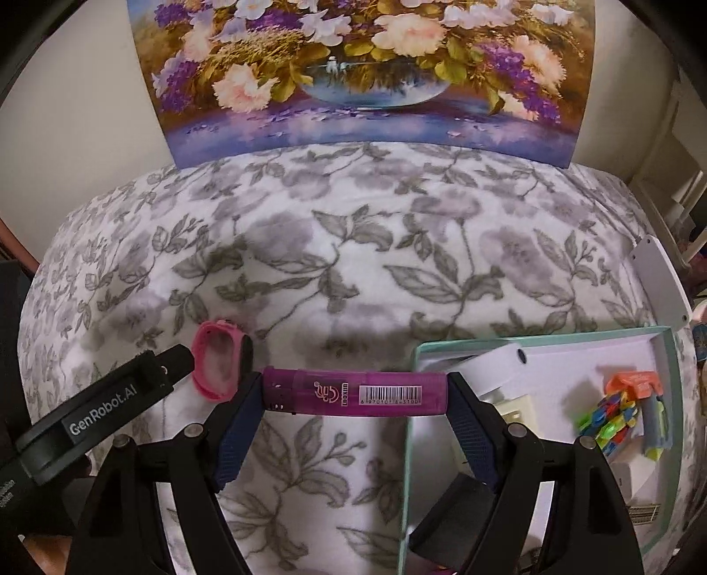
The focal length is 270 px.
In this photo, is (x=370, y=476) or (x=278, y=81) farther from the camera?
(x=278, y=81)

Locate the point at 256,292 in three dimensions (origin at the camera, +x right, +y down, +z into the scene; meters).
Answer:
(-0.076, -0.009, 0.207)

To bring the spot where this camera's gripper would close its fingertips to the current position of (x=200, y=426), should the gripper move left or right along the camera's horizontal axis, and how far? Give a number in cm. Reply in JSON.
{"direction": "left", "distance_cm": 5.0}

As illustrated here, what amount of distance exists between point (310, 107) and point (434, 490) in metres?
0.386

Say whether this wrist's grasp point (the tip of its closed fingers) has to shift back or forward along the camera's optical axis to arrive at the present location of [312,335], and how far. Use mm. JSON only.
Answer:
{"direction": "forward", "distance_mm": 59}

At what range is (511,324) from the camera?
0.590 feet

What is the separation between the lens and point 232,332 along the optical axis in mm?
180

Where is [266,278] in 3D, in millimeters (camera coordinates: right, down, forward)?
(-70, -21, 213)

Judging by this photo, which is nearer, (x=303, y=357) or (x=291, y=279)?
(x=303, y=357)

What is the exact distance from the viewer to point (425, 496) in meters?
0.133

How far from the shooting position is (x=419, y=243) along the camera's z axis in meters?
0.217

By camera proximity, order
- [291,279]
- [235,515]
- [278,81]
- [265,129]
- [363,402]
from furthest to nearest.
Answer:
[265,129], [278,81], [291,279], [235,515], [363,402]

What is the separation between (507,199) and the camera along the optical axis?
22.8cm

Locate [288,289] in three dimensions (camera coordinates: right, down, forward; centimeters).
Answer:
(-4.9, -1.1, 20.6)

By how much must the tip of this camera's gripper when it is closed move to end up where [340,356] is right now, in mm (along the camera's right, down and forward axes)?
(-9, -1, 52)

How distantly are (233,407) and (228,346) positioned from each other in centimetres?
11.9

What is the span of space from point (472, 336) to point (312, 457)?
136 millimetres

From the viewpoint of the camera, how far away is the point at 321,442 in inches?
6.20

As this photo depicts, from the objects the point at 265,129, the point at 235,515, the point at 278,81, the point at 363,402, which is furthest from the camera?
the point at 265,129

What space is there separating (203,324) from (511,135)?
395mm

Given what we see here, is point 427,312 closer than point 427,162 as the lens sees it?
Yes

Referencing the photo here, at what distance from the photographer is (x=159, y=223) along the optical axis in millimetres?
272

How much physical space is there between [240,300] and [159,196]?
0.265m

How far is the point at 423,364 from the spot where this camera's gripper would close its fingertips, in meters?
0.062

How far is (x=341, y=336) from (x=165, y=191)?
344 millimetres

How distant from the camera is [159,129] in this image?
298 millimetres

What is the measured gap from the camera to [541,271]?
0.646ft
